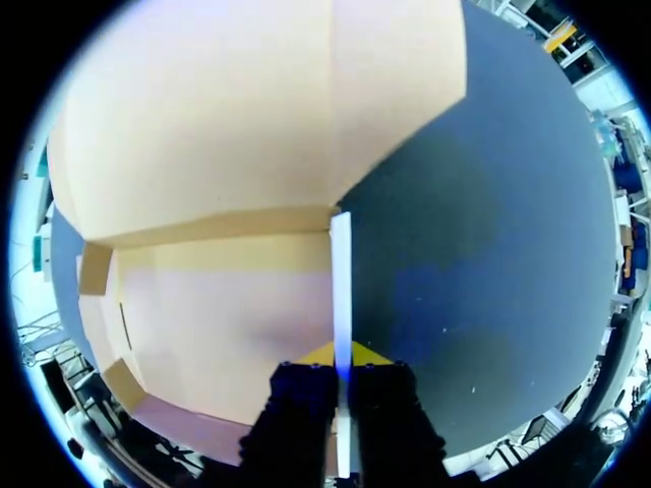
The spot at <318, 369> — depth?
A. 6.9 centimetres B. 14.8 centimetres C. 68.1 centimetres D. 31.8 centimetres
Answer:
A.
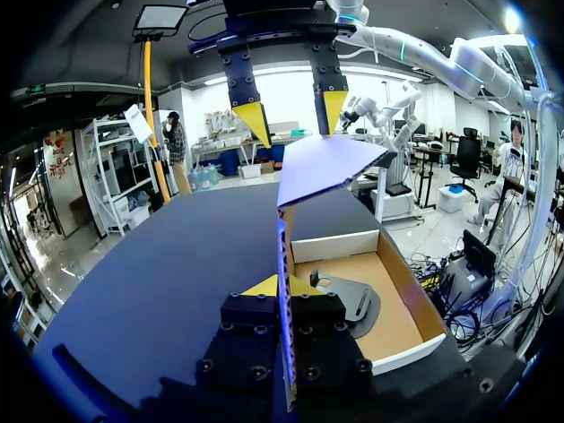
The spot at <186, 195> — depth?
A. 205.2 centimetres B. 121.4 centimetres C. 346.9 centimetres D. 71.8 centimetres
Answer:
D.
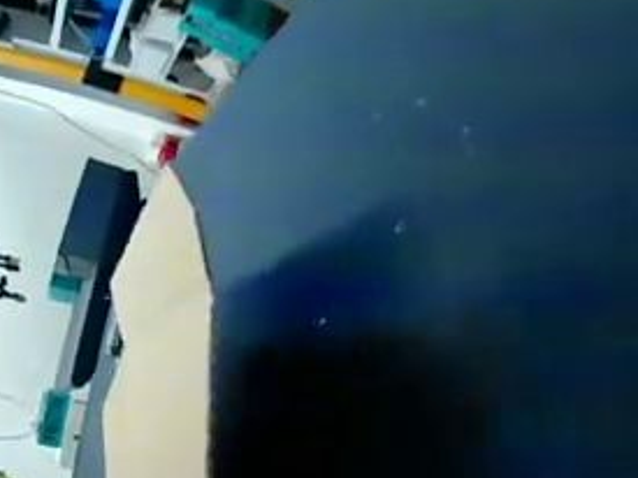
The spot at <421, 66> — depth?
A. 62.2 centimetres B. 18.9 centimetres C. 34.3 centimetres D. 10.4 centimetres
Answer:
B.
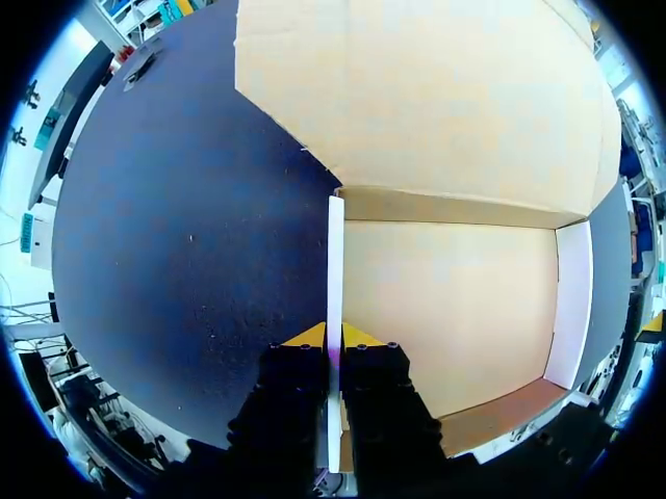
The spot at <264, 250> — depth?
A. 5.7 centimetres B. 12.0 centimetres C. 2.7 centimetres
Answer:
B.
